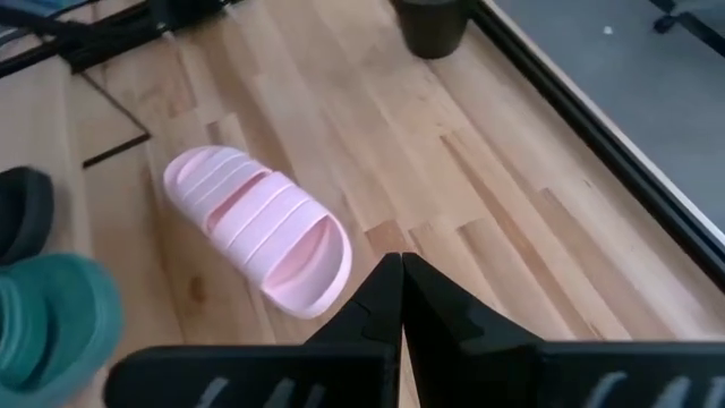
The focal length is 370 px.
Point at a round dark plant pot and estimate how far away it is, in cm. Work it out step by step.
Pixel: (432, 18)
Edges: (401, 29), (463, 29)
Apparent span = 463 - 401 = 62 px
Real span ≈ 8.1 cm
Distance = focal length * real span / apparent span = 370 * 8.1 / 62 = 48.3 cm
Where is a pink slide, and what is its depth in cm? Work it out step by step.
Pixel: (278, 234)
Edges: (228, 258), (296, 185)
Apparent span = sqrt((296 - 228)^2 + (258 - 185)^2) = 100 px
Real span ≈ 9.3 cm
Distance = focal length * real span / apparent span = 370 * 9.3 / 100 = 34.4 cm
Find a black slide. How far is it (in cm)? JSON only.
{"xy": [26, 185], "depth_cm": 26.8}
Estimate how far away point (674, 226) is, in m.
0.370
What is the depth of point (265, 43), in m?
0.582
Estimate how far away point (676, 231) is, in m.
0.372
